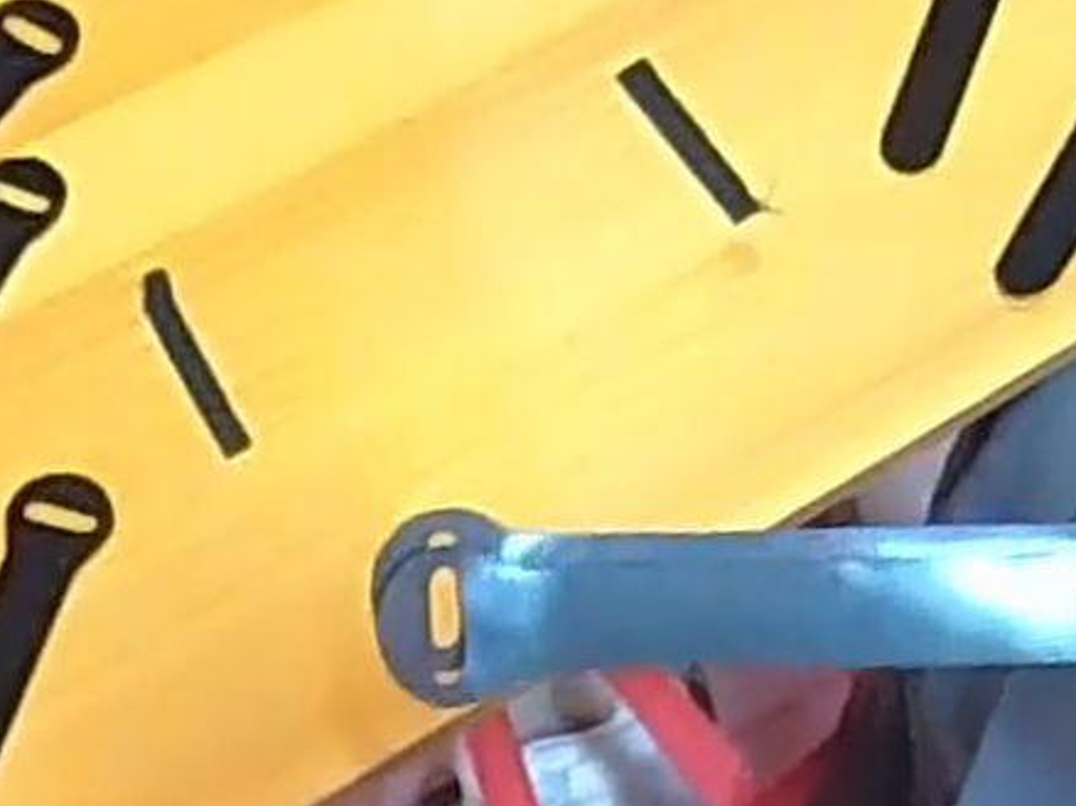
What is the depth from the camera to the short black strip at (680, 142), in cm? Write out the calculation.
Opposite edges: (627, 65), (752, 220)
Physical size across the view ≈ 5.8 cm
Apparent size = √((752 - 627)² + (220 - 65)²) = 199 px
Focal length ≈ 1850 px
Depth = focal length × physical size / apparent size = 1850 × 5.8 / 199 = 53.9 cm
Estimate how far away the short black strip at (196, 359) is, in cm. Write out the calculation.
Opposite edges: (145, 275), (239, 457)
Physical size across the view ≈ 5.7 cm
Apparent size = √((239 - 145)² + (457 - 275)²) = 205 px
Depth = focal length × physical size / apparent size = 1850 × 5.7 / 205 = 51.4 cm
